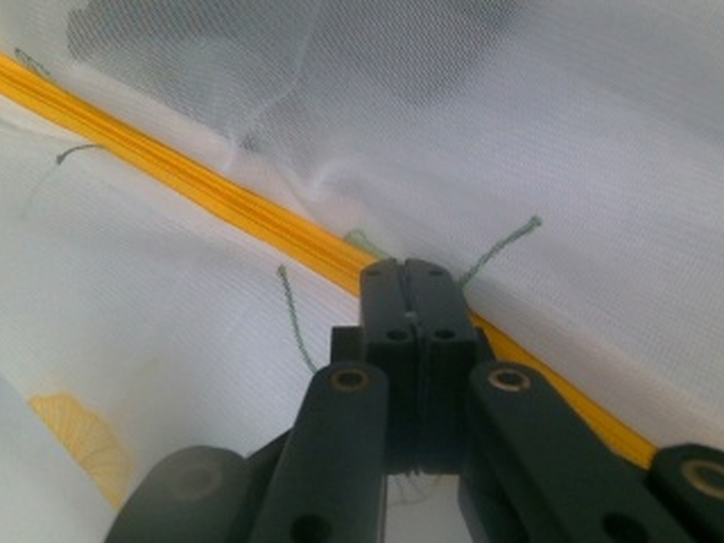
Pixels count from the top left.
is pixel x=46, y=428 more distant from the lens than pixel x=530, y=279 Yes
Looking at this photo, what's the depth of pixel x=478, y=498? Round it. It's roughly 7 centimetres from the lens.
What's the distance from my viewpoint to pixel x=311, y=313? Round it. 12 centimetres, roughly.
